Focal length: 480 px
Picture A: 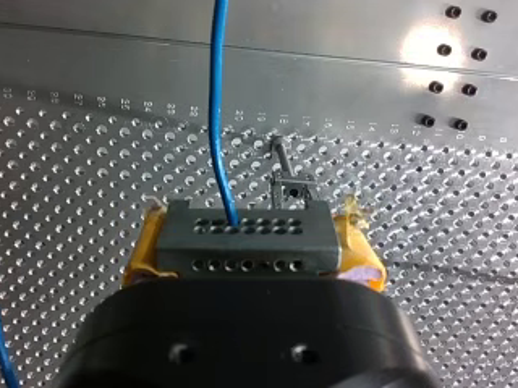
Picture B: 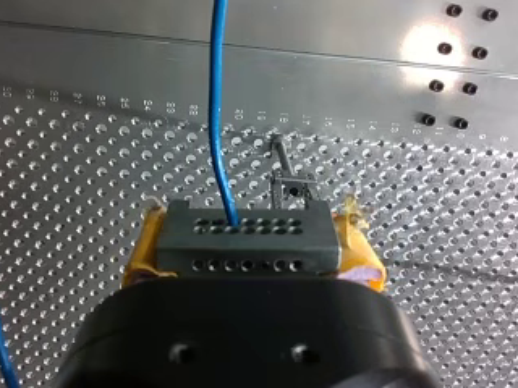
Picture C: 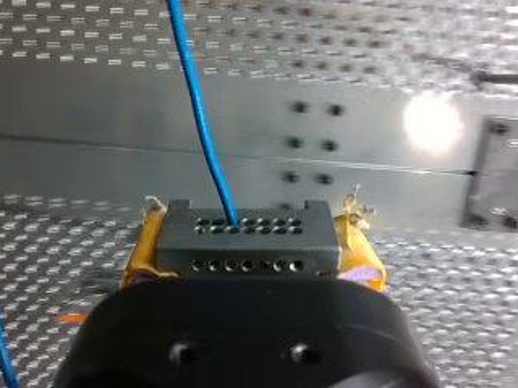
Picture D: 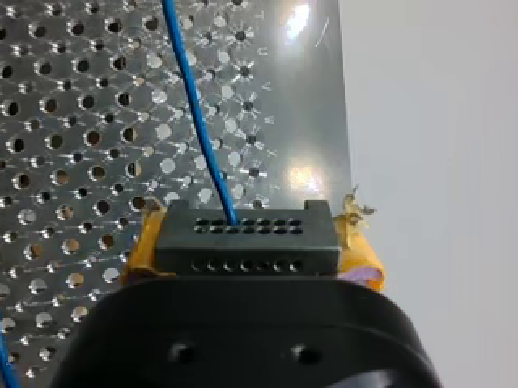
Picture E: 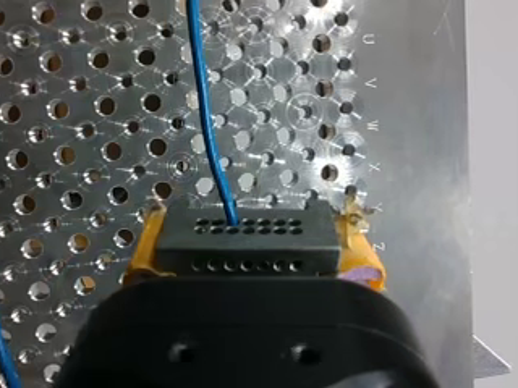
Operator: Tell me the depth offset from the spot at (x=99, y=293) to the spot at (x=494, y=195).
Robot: 3.8 cm
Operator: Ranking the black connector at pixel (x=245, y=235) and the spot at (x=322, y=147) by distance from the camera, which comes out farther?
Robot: the spot at (x=322, y=147)
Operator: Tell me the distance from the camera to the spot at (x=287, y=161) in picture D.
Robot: 29.8 cm
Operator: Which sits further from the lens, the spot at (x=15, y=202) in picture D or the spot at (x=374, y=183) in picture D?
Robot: the spot at (x=374, y=183) in picture D
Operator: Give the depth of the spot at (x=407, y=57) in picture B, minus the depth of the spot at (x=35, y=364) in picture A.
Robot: -10.1 cm
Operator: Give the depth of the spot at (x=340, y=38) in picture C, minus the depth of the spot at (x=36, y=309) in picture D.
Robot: 12.8 cm
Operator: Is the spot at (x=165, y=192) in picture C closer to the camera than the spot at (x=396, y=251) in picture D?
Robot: no
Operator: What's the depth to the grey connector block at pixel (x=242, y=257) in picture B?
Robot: 11.3 cm
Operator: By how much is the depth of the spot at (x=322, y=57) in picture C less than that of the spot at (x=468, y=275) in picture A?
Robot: 9.4 cm
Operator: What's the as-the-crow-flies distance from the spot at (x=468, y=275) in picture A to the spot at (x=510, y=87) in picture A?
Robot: 18.8 cm
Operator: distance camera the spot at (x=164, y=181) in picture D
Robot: 28.3 cm
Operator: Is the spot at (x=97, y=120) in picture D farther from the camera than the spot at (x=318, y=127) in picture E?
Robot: yes
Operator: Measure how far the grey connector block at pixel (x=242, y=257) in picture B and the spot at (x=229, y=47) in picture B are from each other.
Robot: 32.6 cm
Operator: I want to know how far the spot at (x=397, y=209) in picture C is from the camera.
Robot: 43.8 cm
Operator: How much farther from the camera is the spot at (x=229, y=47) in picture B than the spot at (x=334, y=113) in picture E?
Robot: 17.5 cm
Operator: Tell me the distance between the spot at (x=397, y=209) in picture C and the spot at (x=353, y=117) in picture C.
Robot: 9.3 cm
